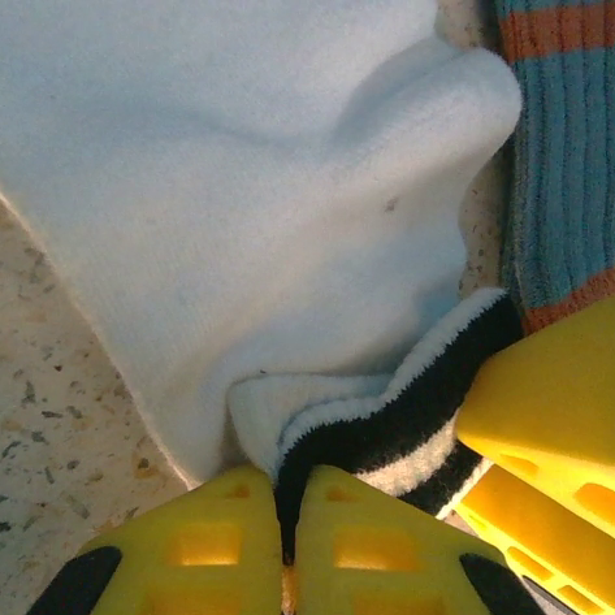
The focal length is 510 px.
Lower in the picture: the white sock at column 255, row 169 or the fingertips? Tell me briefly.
In the picture, the fingertips appear lower than the white sock at column 255, row 169.
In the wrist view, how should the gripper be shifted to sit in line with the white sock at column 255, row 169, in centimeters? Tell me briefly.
About 0.6 cm to the left and 5.5 cm up.
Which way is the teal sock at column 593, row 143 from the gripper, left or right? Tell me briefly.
Right, as far as I can tell.
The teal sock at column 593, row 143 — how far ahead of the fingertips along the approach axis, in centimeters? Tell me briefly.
Around 7.0 cm to go.
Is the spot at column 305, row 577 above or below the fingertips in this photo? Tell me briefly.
In the photo, the spot at column 305, row 577 is below the fingertips.
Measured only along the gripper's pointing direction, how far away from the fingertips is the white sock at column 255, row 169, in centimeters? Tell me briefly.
Around 2.3 cm forward.
